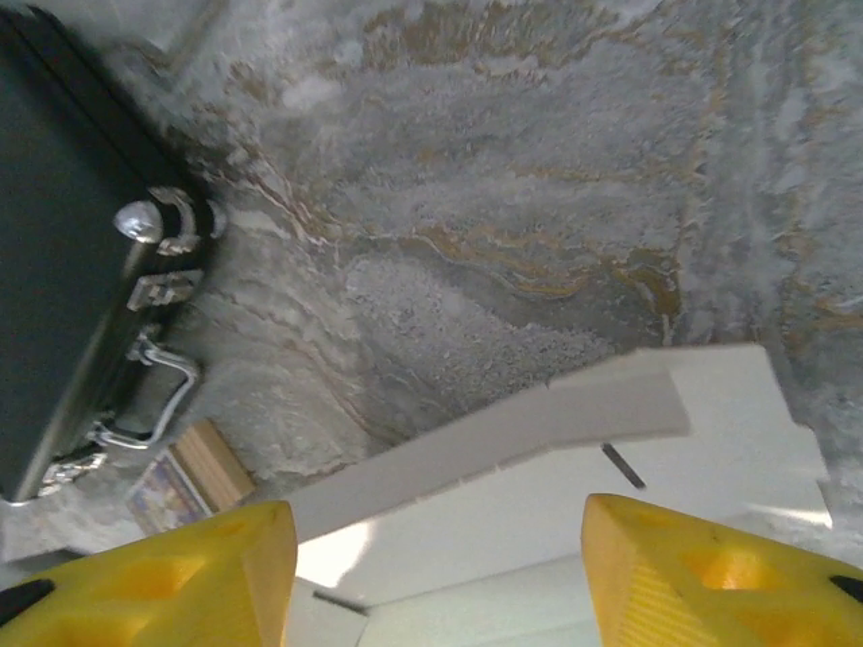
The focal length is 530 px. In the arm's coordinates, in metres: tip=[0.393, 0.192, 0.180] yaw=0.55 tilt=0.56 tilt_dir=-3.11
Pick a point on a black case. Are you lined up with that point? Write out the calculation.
Black case: pixel (91, 293)
Spot straight below the gripper: (541, 418)
Gap right in the picture ≈ -0.267 m
Gap up in the picture ≈ 0.022 m
Picture right, in the arm's axes = (cos(yaw), sin(yaw)) = (cos(0.55), sin(0.55)) = (0.853, 0.523)
Picture up, in the arm's axes = (-sin(yaw), cos(yaw)) = (-0.523, 0.853)
Move = gap right × picture right + gap up × picture up = -0.267 × (0.853, 0.523) + 0.022 × (-0.523, 0.853) = (-0.239, -0.121) m
Target = tip + move = (0.393, 0.192) + (-0.239, -0.121) = (0.154, 0.071) m
Length of the move = √((-0.239)² + (-0.121)²) = 0.268 m
Lined up (within 0.02 m)? 0.268 ≥ 0.02, so no
